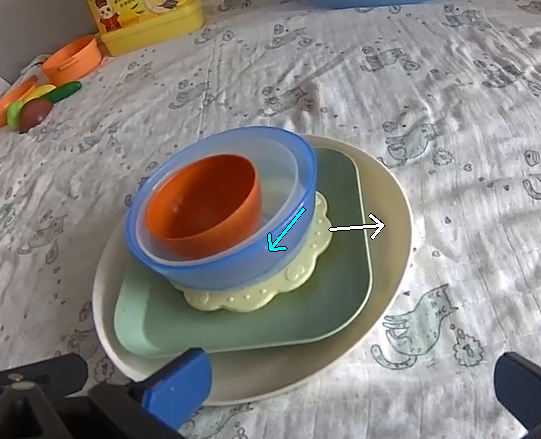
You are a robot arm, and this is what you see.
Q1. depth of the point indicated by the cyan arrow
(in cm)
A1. 19.7 cm.

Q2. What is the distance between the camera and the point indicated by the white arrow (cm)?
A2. 22.3 cm.

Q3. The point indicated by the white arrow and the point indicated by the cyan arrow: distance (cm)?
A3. 6.5 cm.

